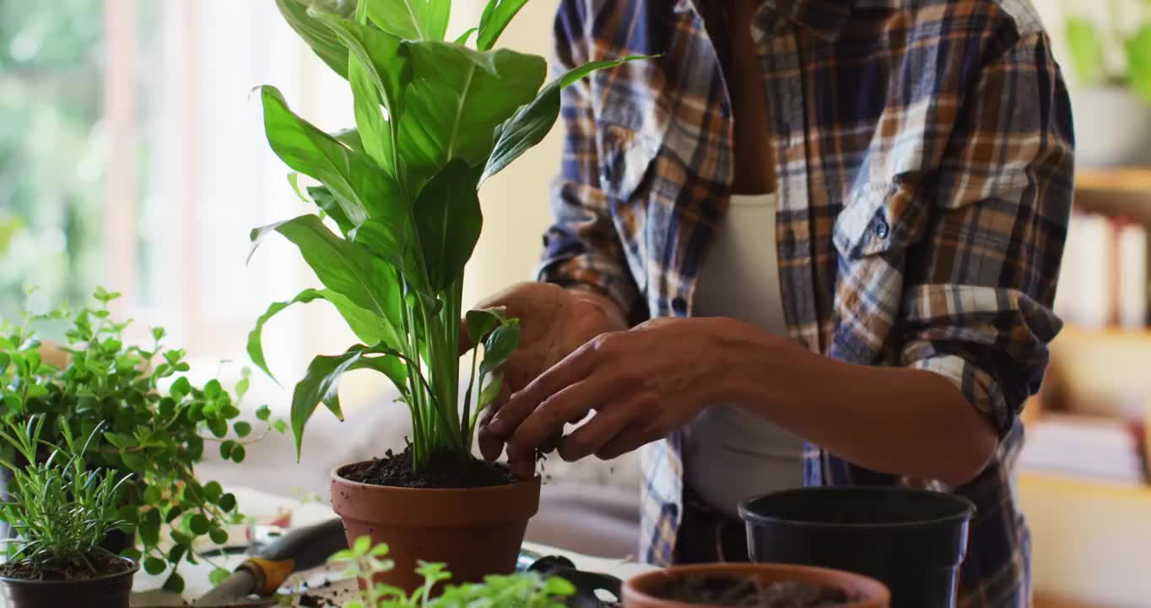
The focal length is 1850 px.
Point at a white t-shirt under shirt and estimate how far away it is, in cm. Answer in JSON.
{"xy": [758, 301], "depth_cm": 187.3}
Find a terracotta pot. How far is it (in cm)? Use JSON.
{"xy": [440, 525], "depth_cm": 132.7}
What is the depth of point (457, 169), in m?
1.347
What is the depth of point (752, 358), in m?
1.529
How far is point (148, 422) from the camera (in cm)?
151.8
